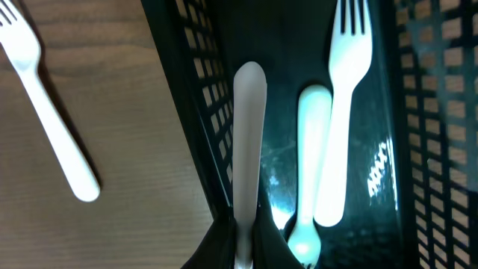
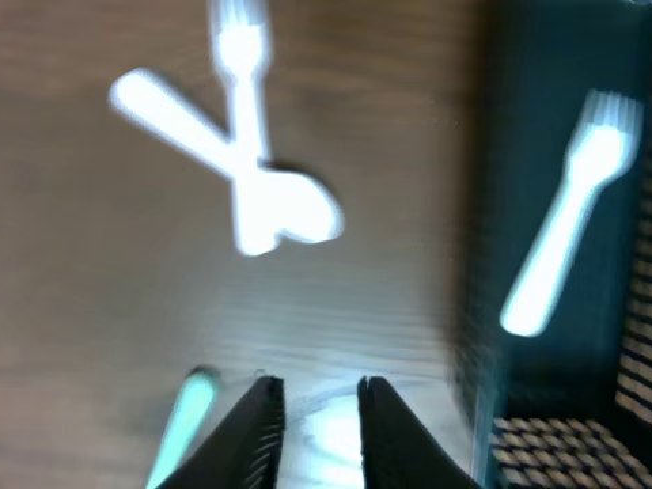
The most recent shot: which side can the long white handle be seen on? right
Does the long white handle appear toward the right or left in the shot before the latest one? left
